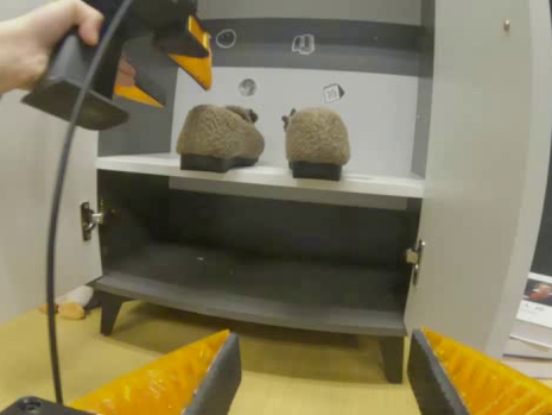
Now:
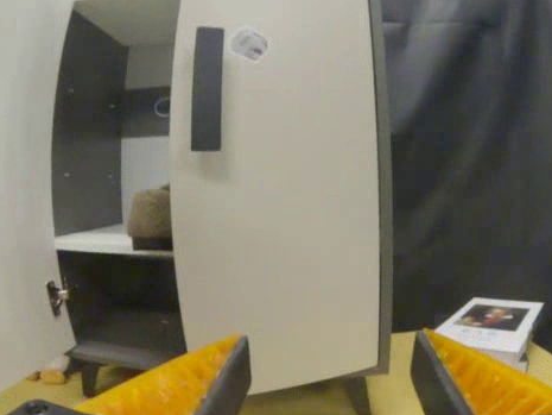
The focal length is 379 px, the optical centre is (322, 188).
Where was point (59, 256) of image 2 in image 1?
[100, 176]
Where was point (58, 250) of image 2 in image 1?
[99, 169]
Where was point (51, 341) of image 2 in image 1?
[75, 270]
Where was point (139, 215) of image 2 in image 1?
[192, 131]
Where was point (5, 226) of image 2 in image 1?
[44, 140]
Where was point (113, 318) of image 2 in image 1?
[146, 250]
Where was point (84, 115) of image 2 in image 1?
[143, 42]
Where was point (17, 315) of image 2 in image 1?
[42, 235]
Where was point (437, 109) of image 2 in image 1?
hidden
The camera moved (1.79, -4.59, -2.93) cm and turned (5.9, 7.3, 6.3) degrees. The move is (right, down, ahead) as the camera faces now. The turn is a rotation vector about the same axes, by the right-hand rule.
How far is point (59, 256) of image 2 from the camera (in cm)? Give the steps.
Match in image 1: (100, 176)
Lens distortion: too large to triangulate
Depth by eye: about 48.1 cm
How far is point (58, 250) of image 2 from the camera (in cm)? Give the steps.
Match in image 1: (99, 169)
Lens distortion: too large to triangulate
Depth by eye: about 47.9 cm
